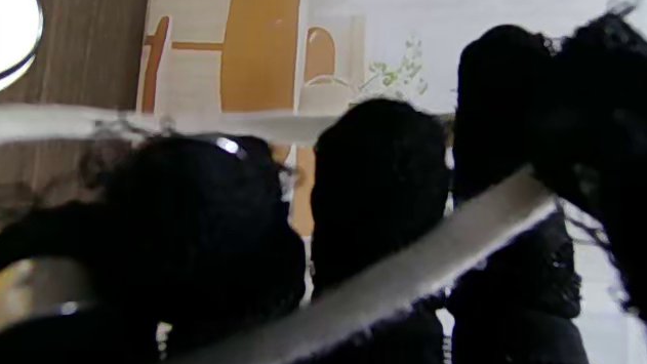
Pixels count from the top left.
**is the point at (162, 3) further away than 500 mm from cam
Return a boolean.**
False

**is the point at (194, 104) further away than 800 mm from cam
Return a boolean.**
False

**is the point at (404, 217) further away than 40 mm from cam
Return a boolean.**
True

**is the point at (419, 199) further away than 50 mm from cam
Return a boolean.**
True

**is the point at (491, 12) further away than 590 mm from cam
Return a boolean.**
False

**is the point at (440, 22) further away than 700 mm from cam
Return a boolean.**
False

